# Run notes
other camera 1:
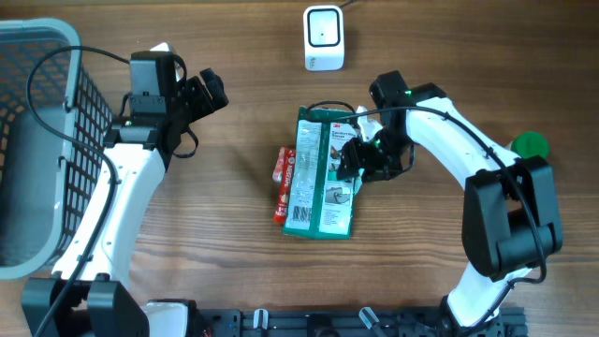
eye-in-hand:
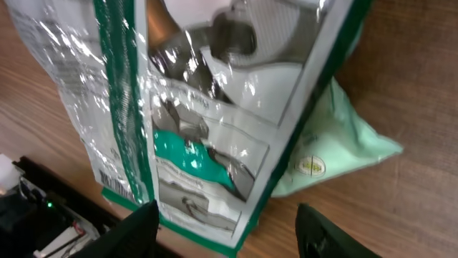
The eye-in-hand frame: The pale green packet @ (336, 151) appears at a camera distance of 87mm.
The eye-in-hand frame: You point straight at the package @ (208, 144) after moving 7mm to the left and 26mm up.
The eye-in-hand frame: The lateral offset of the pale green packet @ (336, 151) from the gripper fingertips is 41mm to the right.
